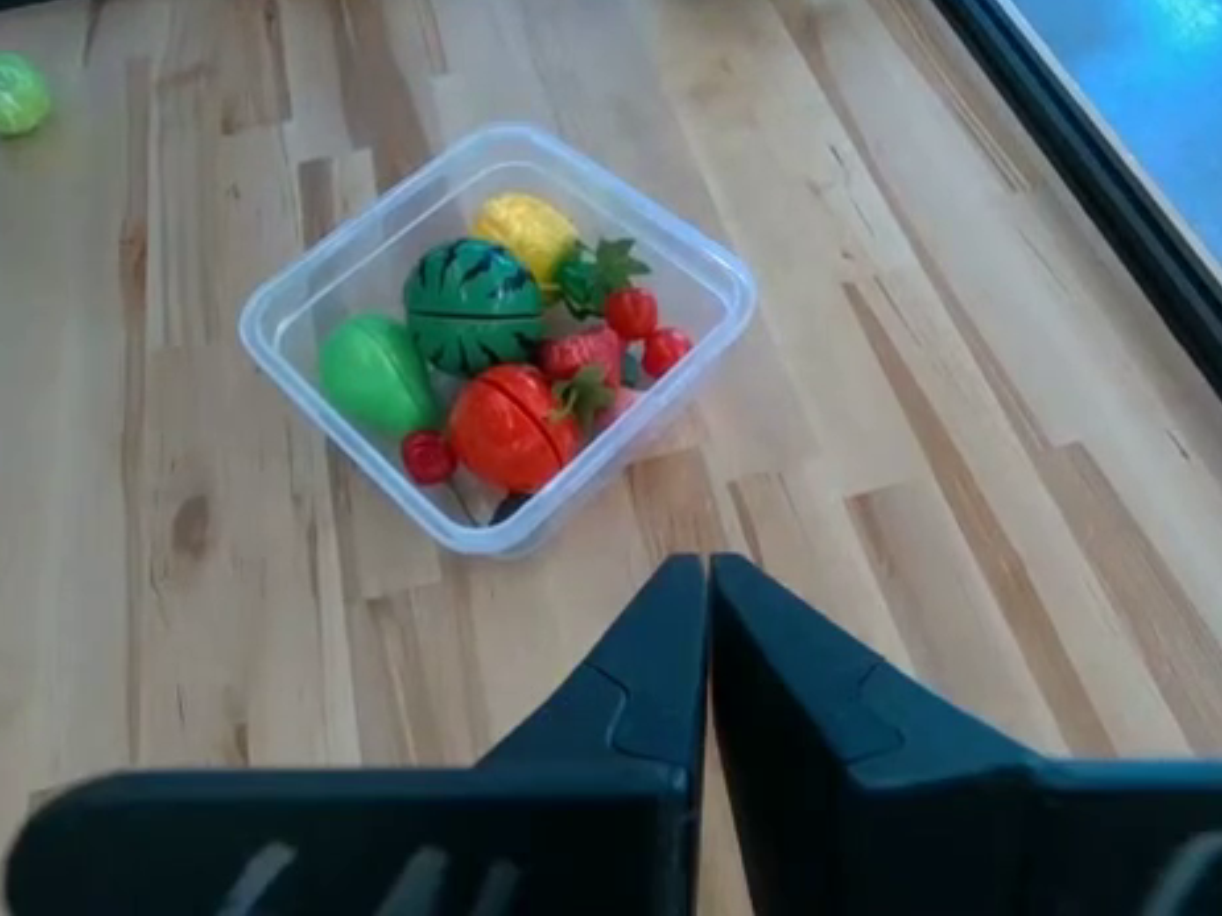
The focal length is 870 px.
teleop here, will the produce @ [471, 291] fit between the pads at 7 centimetres open? Return JSON.
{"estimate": true}
Report the depth value at the red tomato @ [513, 439]. [cm] Return JSON.
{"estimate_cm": 35.0}
how wide would u say the red tomato @ [513, 439] is
[cm] Return JSON.
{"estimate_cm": 5.1}
